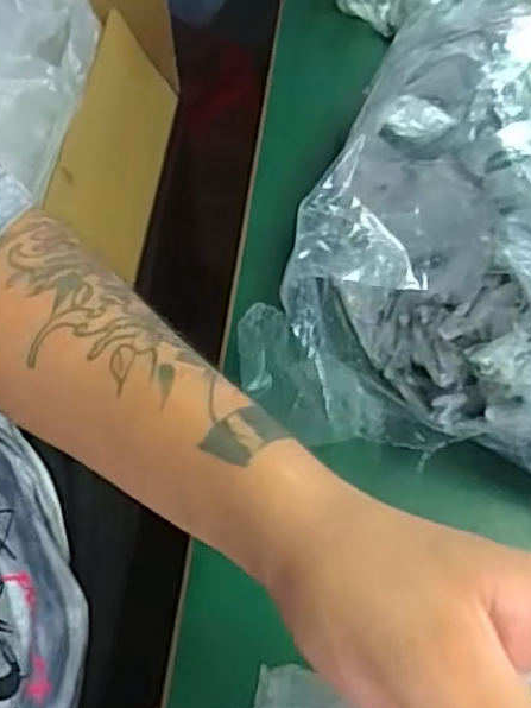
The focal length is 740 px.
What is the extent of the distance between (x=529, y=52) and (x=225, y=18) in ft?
2.005

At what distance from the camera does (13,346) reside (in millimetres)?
326

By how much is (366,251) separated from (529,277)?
77mm

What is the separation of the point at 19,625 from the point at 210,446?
0.584 ft

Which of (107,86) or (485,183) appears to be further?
(107,86)

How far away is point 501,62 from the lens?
363mm

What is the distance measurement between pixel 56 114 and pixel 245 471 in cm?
58.7

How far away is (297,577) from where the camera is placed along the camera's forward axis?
0.754ft

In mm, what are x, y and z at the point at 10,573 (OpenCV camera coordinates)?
(-134, 113, 389)

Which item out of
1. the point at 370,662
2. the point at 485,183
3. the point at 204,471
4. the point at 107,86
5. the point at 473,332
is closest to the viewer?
the point at 370,662

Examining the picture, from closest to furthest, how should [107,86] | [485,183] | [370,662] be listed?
[370,662] < [485,183] < [107,86]

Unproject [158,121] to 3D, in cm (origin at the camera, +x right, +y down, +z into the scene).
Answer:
(-14.0, -30.5, 93.2)

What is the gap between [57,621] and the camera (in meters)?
0.432

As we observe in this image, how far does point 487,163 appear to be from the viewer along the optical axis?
35.5 centimetres

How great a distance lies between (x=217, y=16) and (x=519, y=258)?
0.670 metres

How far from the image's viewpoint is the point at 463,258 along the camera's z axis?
404 millimetres

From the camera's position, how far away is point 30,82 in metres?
0.679

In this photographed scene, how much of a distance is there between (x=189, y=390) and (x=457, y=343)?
0.616 feet

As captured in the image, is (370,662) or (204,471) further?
(204,471)

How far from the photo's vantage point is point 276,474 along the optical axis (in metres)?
0.258

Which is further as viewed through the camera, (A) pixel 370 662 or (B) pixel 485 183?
(B) pixel 485 183

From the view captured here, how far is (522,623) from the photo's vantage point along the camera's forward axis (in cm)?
21.1

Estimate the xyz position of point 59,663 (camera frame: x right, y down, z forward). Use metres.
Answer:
(-0.114, 0.168, 0.418)
